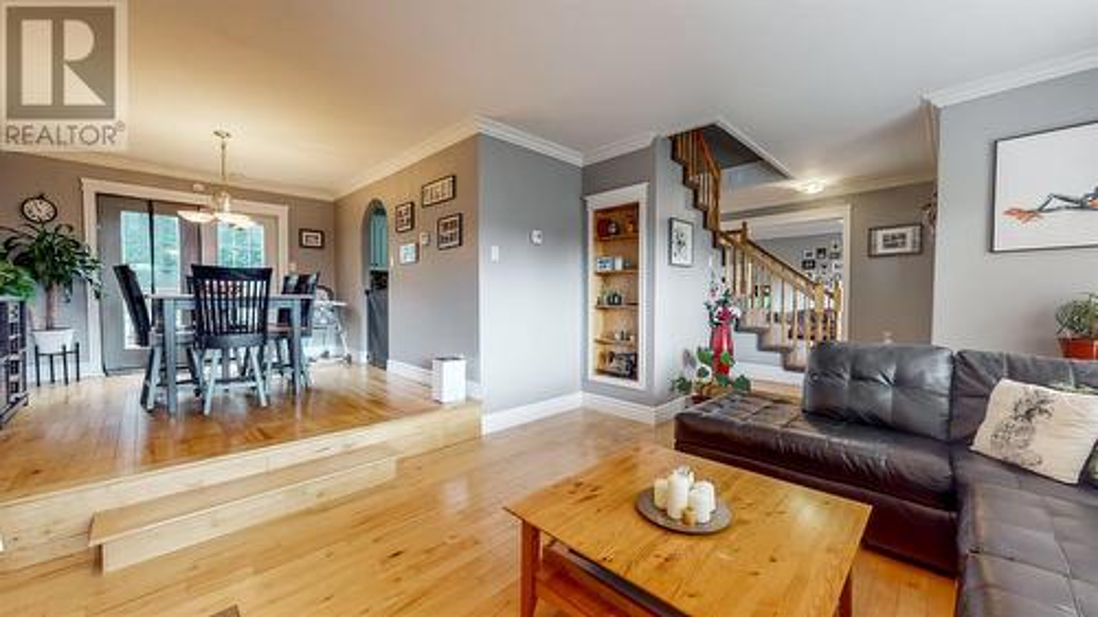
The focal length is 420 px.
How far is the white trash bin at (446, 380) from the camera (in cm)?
336.5
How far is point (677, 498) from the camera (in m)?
1.271
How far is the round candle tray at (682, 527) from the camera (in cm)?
126.3
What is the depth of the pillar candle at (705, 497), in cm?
127.8
